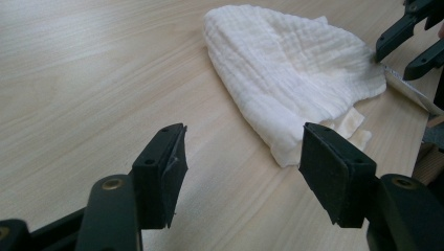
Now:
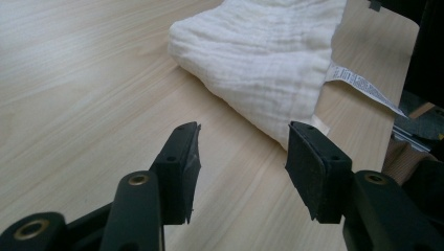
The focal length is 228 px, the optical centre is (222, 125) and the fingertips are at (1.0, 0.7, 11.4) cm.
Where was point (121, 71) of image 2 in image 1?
[155, 47]
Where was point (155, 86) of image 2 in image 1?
[182, 67]
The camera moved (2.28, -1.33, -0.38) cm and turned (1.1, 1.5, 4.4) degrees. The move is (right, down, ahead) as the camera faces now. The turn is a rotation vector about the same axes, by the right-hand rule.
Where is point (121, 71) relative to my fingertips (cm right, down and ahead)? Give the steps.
In image 1: (155, 47)
Lens distortion: small
Without the rotation = (155, 47) rotated by (-1.1, -1.5, -4.4) degrees = (143, 57)
Shift in x = 143 − 121 = 22 px
Pixels from centre = 143 − 222 = -79 px
Depth = (focal length × move right − pixels from centre × move ahead) ÷ shift = (228 × 2.28 − (-79) × (-0.38)) ÷ 22 = (519.84 − 30.02) ÷ 22 = 489.82 ÷ 22 = 22.3 cm
Right of the camera = (x − centre x) × depth ÷ focal length = (121 − 222) × 22.3 ÷ 228 = -9.9 cm
Down from the camera = (y − centre y) × depth ÷ focal length = (71 − 125) × 22.3 ÷ 228 = -5.3 cm
From the fingertips = (right, down, depth) − fingertips = (-9.9, -5.3, 22.3) − (1.0, 0.7, 11.4) = (-10.9, -6.0, 10.9) cm
Between the fingers? no
